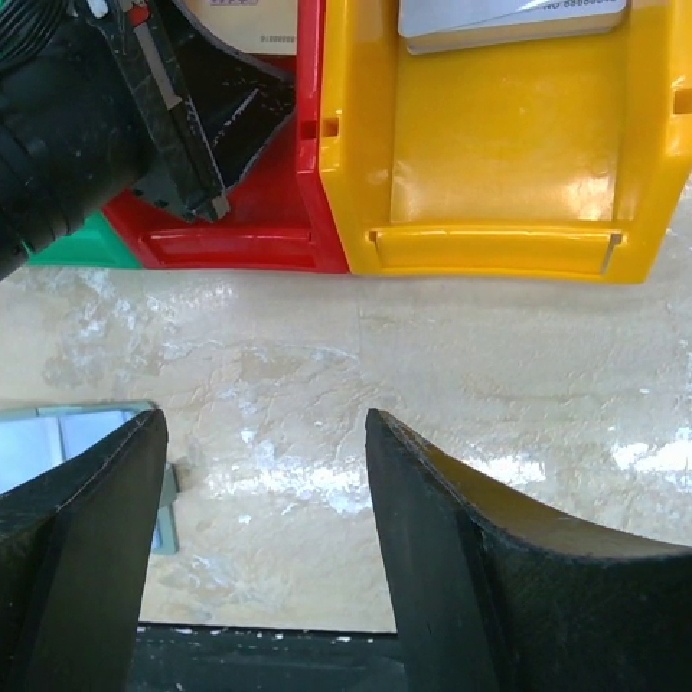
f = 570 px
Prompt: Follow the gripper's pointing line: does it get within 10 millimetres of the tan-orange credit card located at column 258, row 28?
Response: no

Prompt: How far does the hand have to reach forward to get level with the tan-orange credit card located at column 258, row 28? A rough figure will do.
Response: 8 inches in the pointing direction.

